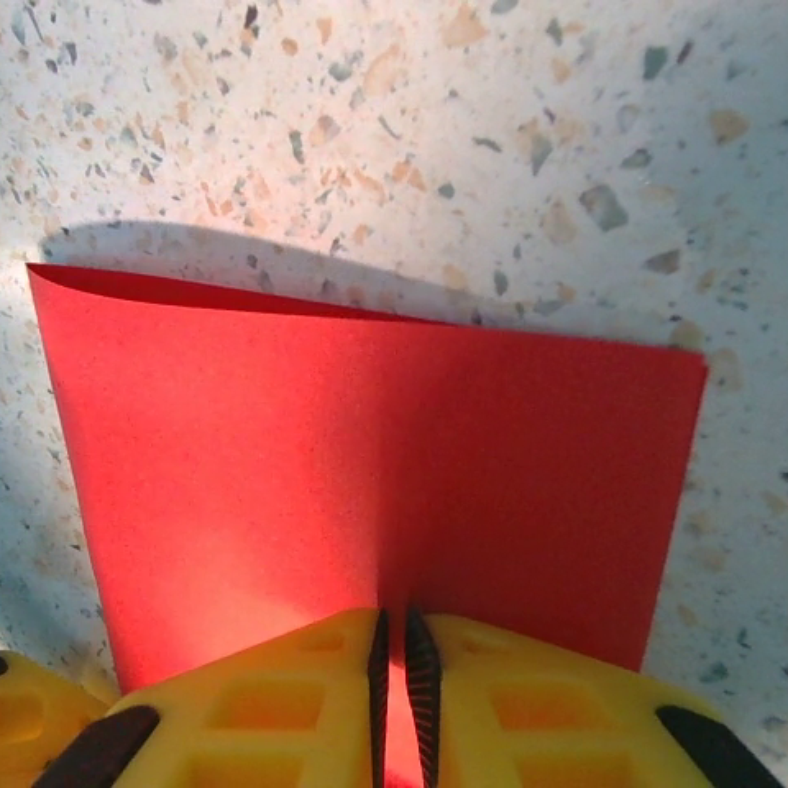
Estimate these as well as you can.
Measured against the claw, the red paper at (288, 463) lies left.
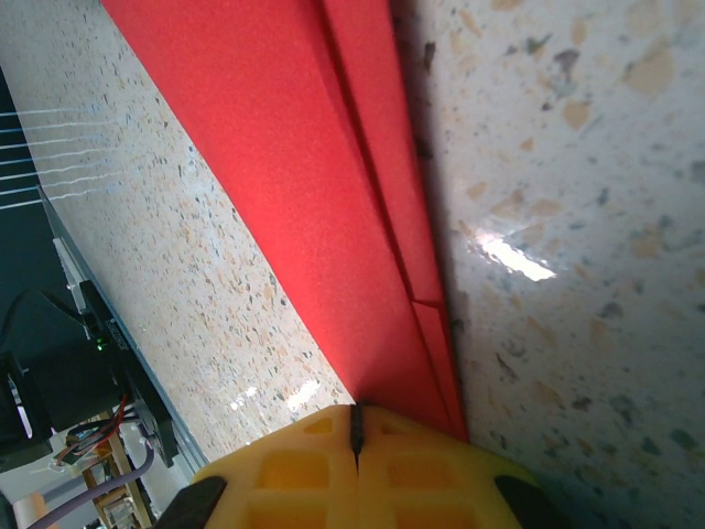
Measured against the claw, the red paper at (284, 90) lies left.
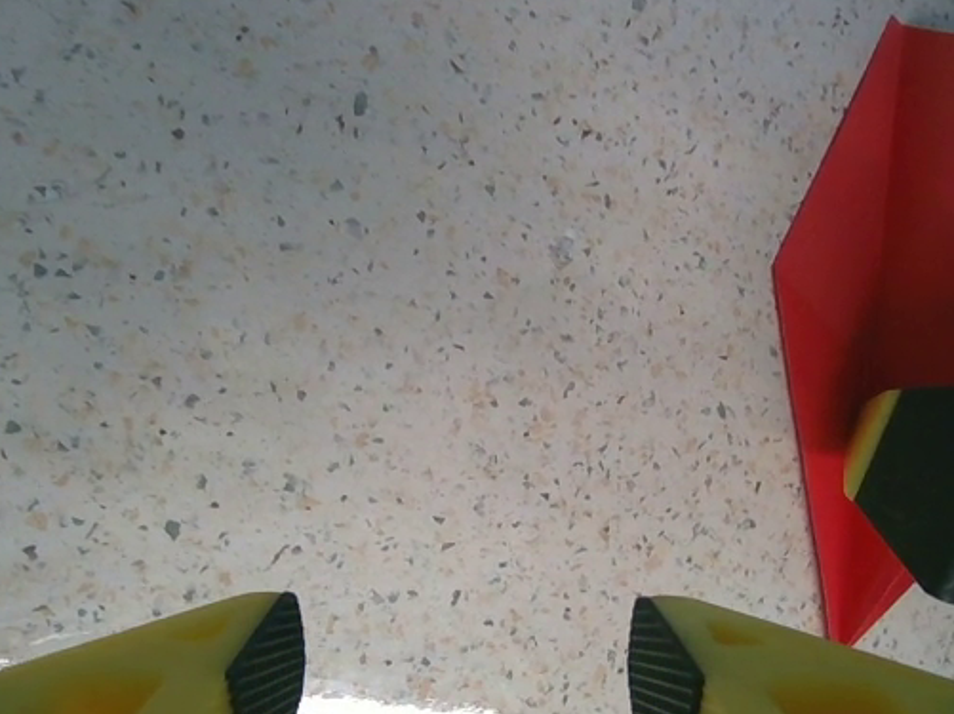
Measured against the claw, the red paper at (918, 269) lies right.
